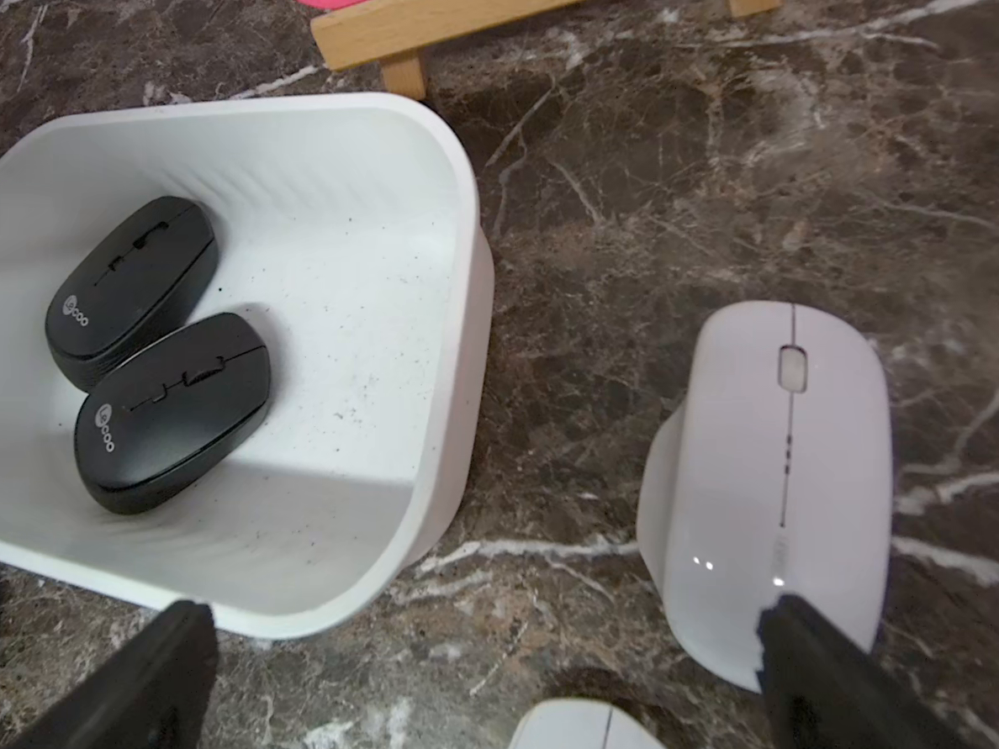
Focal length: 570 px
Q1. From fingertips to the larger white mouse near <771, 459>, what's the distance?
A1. 10.9 centimeters

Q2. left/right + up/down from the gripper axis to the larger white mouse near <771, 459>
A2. right 8.4 centimeters, down 2.1 centimeters

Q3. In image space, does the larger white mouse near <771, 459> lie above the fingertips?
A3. yes

